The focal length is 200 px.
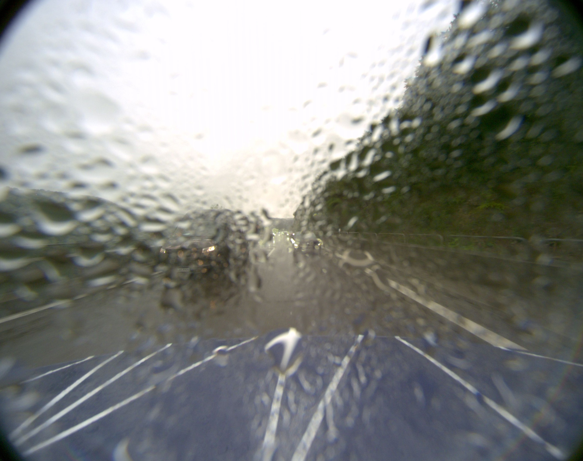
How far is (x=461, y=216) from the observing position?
21.0 metres

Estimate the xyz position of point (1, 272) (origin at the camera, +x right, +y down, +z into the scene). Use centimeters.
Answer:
(-688, 94, 483)

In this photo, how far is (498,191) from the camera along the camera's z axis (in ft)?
63.7

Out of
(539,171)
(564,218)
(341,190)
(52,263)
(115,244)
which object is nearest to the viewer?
(52,263)

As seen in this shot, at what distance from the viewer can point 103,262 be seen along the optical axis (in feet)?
24.4

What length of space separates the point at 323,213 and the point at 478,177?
2635 cm

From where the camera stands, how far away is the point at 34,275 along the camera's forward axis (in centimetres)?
545

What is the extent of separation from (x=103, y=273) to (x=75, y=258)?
37.1 inches

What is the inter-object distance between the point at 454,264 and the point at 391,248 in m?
3.14

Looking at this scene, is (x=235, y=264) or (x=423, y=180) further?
(x=423, y=180)

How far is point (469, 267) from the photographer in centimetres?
470

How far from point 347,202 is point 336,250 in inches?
1042

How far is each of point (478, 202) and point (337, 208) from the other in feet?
77.4

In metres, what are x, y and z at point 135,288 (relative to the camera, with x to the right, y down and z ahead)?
(-4.94, 1.73, 6.43)

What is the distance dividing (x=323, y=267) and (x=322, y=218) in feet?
115

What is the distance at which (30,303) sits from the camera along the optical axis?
189 inches

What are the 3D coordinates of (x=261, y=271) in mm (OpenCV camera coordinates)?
(-1259, 1573, 8292)

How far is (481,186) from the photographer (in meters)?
22.0

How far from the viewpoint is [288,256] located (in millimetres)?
12560

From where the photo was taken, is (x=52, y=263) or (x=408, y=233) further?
(x=408, y=233)

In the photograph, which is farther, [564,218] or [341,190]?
[341,190]

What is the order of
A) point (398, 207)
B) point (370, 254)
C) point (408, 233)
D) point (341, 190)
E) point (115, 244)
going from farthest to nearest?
point (341, 190) > point (398, 207) > point (408, 233) > point (370, 254) > point (115, 244)

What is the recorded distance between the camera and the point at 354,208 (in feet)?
124
